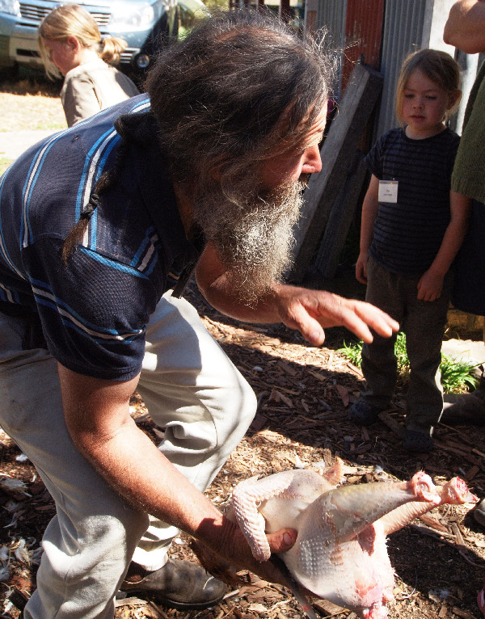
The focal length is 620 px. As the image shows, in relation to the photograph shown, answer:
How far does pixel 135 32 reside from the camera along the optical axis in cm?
1075

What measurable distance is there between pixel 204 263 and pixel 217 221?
701 mm

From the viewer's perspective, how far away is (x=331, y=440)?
130 inches

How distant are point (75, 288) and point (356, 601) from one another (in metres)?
1.10

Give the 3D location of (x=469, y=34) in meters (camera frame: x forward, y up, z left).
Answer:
(2.66, 1.19, -0.98)

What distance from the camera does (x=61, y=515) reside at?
1.87 meters

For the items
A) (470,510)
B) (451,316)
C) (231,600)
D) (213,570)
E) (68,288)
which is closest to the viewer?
(68,288)

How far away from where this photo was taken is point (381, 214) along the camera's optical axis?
3270 mm

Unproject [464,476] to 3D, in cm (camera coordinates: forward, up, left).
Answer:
(303, -82, -109)

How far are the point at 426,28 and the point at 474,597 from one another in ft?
11.3

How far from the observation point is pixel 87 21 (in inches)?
177

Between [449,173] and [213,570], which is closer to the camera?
[213,570]

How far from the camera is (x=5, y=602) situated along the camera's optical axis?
7.52 ft

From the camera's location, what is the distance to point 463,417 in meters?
3.44

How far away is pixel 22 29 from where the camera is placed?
11.2 meters

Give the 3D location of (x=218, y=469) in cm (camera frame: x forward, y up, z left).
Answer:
(232, -60, 9)

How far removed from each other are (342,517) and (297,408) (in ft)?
6.48

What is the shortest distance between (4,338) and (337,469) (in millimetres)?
1109

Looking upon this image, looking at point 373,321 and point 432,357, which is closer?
point 373,321

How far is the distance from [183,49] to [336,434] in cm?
230

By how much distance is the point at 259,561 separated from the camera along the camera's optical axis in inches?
67.2

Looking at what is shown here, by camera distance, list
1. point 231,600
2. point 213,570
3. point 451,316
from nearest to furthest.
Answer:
1. point 213,570
2. point 231,600
3. point 451,316

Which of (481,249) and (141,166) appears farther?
(481,249)
